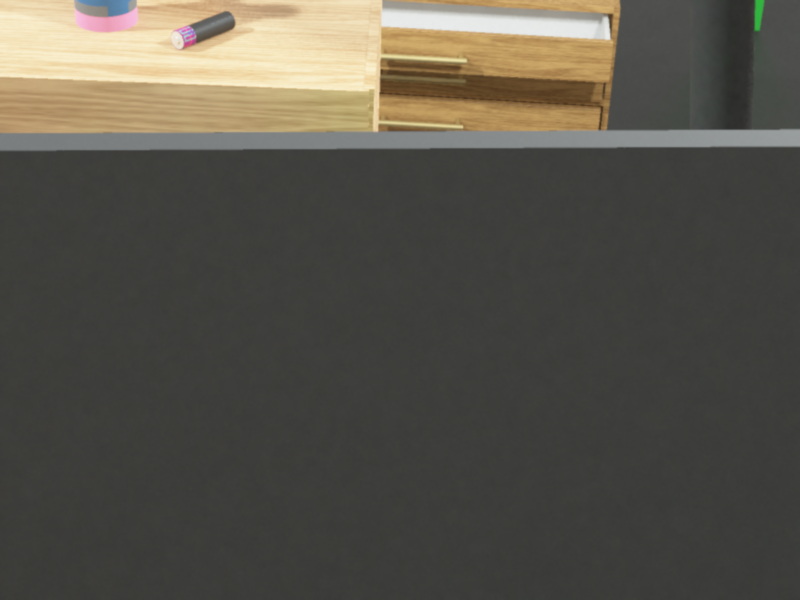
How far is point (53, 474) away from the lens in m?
1.001

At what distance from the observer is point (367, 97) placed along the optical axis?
1472mm

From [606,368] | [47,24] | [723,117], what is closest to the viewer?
[606,368]

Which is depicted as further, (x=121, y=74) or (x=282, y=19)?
(x=282, y=19)

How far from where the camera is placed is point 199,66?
59.01 inches

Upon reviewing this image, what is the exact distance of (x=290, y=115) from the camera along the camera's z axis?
58.37 inches

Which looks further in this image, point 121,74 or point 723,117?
point 121,74

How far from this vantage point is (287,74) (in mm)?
1491

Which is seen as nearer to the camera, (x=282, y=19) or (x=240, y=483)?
(x=240, y=483)

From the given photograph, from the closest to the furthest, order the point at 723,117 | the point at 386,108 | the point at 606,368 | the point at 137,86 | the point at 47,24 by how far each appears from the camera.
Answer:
the point at 606,368 → the point at 723,117 → the point at 137,86 → the point at 47,24 → the point at 386,108

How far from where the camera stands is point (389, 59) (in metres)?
2.822

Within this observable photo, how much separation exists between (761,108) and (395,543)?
2.760 metres

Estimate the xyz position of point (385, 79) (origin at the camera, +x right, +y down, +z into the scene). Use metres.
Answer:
(-0.026, -0.389, 2.959)

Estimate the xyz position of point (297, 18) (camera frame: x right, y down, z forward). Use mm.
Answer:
(-98, -268, 1597)

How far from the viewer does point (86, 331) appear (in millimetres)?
948

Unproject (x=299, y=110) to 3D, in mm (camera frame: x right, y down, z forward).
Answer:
(-89, -167, 1480)

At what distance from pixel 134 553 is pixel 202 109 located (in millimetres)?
549

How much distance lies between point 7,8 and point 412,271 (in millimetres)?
796

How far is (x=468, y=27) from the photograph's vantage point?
9.837 feet

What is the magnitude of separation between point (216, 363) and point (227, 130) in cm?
55.9

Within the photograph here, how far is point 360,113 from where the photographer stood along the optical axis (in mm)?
1480

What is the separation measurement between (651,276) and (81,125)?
27.50 inches

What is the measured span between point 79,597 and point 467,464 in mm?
260
